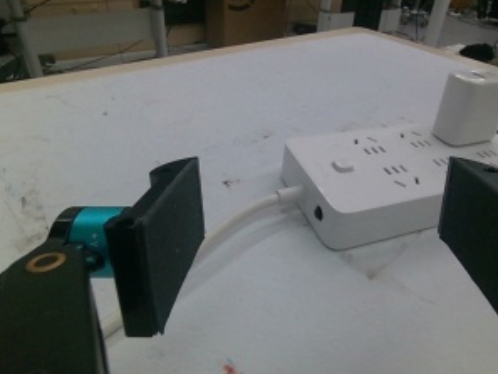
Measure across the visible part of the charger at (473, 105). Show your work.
Real size ≈ 5.5 cm
Endpoints: (461, 145), (484, 71)
Size in the image = √((484 − 461)² + (145 − 71)²) = 77 px
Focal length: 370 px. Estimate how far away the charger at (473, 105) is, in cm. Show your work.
Distance = focal length × real size ÷ size in the image = 370 × 5.5 ÷ 77 = 26.4 cm
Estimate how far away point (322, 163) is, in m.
0.239
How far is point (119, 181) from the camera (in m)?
0.251
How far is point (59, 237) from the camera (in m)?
0.077
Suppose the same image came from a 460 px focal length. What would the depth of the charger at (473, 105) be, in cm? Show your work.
Distance = focal length × real size ÷ size in the image = 460 × 5.5 ÷ 77 = 32.9 cm
